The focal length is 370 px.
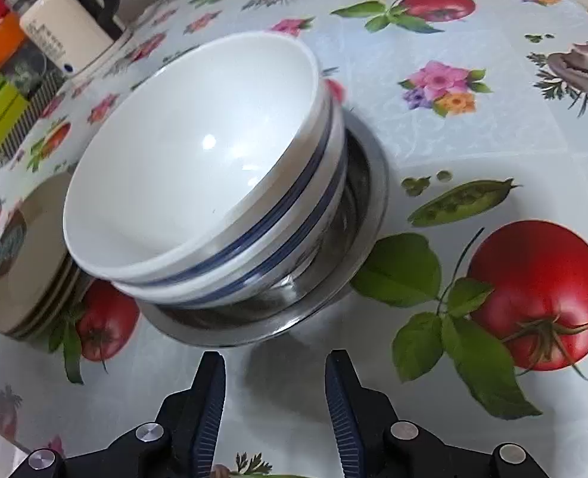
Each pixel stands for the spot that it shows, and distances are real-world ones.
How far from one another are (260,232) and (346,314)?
0.076m

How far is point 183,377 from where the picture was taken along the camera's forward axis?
17.1 centimetres

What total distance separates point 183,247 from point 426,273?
0.106 metres

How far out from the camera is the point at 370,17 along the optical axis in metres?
0.271

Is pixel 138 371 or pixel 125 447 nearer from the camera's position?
pixel 125 447

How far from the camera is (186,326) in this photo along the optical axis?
134mm

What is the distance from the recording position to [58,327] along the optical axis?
232 millimetres

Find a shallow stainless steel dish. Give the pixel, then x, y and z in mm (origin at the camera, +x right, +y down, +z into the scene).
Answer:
[367, 196], at (27, -16, 134)

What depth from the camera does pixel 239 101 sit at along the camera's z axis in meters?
0.151

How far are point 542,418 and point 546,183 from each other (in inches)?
4.24

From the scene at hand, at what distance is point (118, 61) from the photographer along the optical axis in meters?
0.481

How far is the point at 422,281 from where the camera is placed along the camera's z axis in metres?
0.150

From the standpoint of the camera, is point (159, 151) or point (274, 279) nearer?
point (274, 279)

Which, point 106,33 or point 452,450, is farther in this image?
point 106,33

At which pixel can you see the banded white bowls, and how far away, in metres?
[201,166], 0.162 metres

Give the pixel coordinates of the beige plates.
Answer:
(28, 267)

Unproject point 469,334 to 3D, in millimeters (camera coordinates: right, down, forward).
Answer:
(71, 37, 131)

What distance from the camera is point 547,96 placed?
16.9 centimetres

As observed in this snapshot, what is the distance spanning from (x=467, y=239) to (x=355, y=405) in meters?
0.099

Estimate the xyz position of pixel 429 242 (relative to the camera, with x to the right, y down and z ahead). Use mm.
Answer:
(61, 1, 157)
